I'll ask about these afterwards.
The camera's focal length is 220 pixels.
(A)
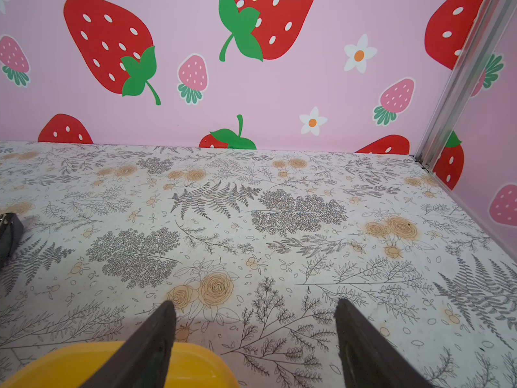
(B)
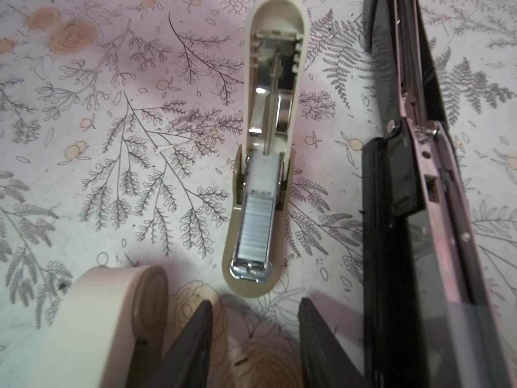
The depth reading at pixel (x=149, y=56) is 16 cm.
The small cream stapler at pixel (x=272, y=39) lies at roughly 8 cm from the camera.
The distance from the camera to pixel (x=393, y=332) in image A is 22 cm.
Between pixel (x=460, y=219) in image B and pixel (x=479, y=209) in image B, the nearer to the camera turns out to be pixel (x=460, y=219) in image B.
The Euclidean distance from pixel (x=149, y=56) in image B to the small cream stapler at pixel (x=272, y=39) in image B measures 13 cm.
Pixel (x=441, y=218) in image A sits 35 cm from the camera.
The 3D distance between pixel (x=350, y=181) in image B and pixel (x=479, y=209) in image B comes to 7 cm.
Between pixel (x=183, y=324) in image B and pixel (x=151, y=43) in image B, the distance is 18 cm.
